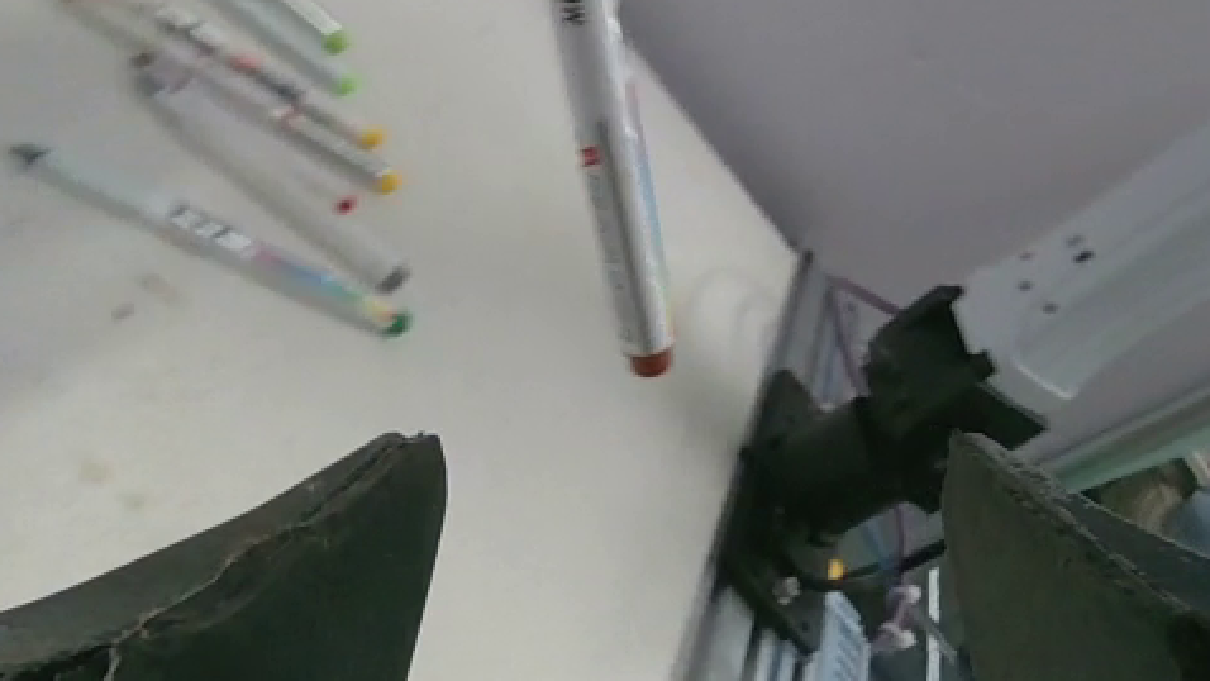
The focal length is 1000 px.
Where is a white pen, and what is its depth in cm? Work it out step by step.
Position in the image: (170, 84)
Opposite edges: (138, 59), (392, 290)
Size in pixels = √((392 - 138)² + (290 - 59)²) = 343 px
True size ≈ 11.7 cm
Depth = focal length × true size / size in pixels = 1000 × 11.7 / 343 = 34.1 cm
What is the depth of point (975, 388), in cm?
46.3
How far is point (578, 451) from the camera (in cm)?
42.8
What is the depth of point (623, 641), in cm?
38.9
